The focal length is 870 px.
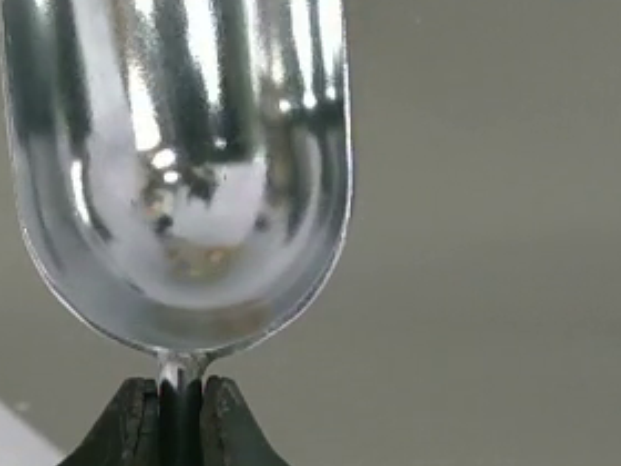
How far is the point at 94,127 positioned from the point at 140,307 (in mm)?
29

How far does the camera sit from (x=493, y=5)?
28.1 centimetres

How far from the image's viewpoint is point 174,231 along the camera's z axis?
135 mm

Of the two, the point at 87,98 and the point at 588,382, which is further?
the point at 588,382

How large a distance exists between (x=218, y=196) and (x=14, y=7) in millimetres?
43

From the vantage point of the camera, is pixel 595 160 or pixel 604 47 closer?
pixel 604 47

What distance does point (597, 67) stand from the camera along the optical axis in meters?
0.291

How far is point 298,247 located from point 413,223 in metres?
0.242

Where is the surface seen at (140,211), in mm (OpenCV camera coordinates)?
(-27, -3, 135)

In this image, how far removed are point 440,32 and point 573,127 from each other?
59 mm

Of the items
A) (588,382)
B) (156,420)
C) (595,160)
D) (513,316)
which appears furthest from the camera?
(588,382)

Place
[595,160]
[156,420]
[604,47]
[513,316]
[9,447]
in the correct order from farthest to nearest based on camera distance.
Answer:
[9,447]
[513,316]
[595,160]
[604,47]
[156,420]

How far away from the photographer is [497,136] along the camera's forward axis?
0.324 meters

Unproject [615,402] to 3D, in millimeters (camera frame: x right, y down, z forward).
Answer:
(149, 85, 452)

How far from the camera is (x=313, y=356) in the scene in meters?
0.487

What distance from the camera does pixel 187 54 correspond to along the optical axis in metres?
0.128

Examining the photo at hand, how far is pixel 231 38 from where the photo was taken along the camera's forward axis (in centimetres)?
12.7

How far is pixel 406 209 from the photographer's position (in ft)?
1.208

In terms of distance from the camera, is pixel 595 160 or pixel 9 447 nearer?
pixel 595 160

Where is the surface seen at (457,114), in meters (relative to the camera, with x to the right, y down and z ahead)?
(0.050, -0.041, 0.320)

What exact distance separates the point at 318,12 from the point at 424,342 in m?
0.336

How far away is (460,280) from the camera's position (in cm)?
39.9

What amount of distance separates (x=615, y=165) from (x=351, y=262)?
4.97 inches
